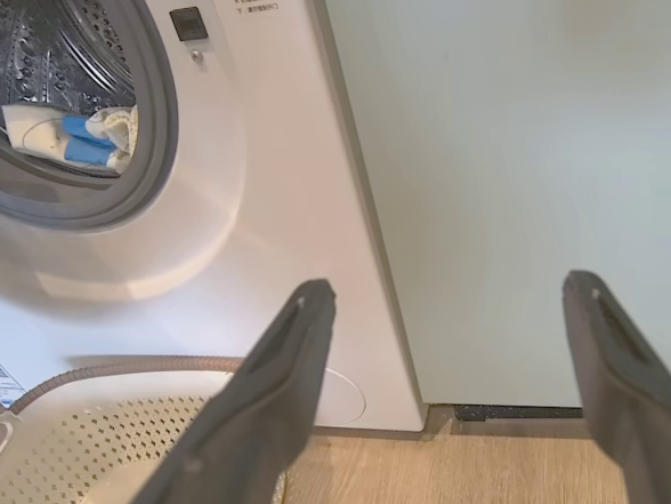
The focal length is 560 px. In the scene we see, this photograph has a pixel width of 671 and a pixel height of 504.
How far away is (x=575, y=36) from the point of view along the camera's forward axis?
313 mm

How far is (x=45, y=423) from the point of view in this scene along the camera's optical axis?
2.195ft

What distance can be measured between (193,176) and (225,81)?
0.334ft

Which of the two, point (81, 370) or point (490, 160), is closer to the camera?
point (490, 160)

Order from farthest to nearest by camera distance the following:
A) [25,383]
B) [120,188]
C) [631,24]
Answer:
[25,383] → [120,188] → [631,24]

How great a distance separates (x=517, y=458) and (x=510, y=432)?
32 mm

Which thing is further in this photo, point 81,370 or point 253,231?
point 81,370

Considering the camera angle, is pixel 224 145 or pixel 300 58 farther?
pixel 224 145

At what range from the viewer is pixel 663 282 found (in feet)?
1.328

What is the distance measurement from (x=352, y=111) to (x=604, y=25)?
0.597 ft

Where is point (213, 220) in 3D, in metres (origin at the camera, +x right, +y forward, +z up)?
(-0.104, 0.516, 0.028)

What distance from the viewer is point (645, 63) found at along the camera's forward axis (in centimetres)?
31.0

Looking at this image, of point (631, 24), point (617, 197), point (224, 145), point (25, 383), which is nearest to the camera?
point (631, 24)

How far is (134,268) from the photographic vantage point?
1.945 feet

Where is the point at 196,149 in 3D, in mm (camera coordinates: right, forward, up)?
(-110, 478, 83)

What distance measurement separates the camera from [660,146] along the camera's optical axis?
33.9 centimetres

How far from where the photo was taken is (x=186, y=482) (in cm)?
6.7

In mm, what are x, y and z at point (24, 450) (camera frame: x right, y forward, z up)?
(-317, 651, -204)

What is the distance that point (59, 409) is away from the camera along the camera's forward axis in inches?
26.60

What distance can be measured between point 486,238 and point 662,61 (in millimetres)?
181

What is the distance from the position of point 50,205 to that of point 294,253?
25.0 centimetres

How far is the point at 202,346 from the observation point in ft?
2.038

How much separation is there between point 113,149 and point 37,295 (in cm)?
17.5
